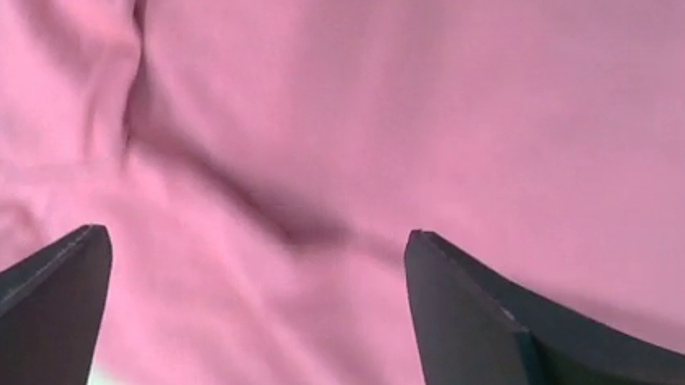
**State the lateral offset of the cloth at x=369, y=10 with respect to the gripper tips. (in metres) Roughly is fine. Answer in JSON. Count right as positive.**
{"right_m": 0.04}

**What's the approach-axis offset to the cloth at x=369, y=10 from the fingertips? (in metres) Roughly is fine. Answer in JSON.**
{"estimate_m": 0.13}

